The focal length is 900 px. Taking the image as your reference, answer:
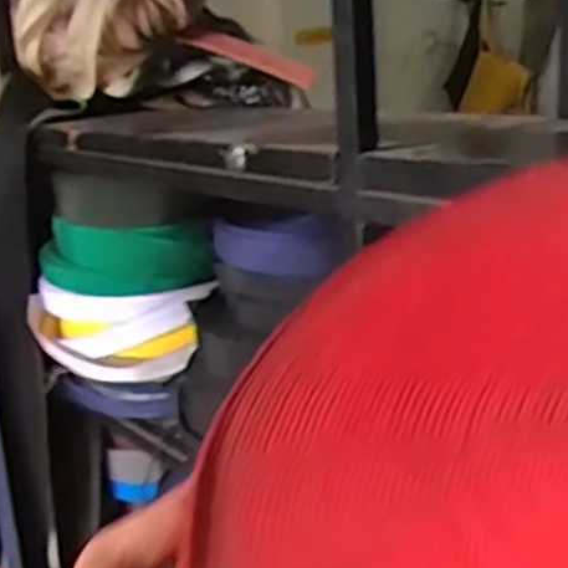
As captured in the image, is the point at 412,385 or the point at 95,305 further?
the point at 95,305

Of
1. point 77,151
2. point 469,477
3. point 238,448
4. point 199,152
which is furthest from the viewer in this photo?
point 77,151

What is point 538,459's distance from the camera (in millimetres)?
220

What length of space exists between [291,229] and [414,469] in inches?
19.16

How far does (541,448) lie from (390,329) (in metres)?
0.06

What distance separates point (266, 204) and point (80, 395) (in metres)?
0.31

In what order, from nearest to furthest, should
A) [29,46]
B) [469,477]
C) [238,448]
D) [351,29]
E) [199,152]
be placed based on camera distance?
[469,477] < [238,448] < [351,29] < [199,152] < [29,46]

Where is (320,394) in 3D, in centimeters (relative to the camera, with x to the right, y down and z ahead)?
(1.0, 3.1, 24.8)

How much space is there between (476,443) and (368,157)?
1.066 feet

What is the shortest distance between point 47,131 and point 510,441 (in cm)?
74.4

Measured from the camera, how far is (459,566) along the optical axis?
0.20 m

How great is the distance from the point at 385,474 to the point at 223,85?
0.84 meters

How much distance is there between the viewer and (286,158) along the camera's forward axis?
2.033 ft

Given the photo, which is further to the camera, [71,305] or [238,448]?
[71,305]

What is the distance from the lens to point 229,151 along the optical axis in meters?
0.63

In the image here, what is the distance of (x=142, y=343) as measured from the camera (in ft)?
2.78

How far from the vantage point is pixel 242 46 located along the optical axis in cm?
100.4

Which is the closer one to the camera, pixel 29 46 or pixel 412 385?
pixel 412 385

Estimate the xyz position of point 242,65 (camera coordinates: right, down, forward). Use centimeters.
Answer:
(-4.6, -24.5, 100.8)

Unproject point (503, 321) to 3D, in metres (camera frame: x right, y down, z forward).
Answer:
(0.064, 0.011, 0.261)

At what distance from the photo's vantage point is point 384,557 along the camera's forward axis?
0.668 ft

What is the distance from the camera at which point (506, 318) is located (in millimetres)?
262

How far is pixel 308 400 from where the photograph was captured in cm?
24.8
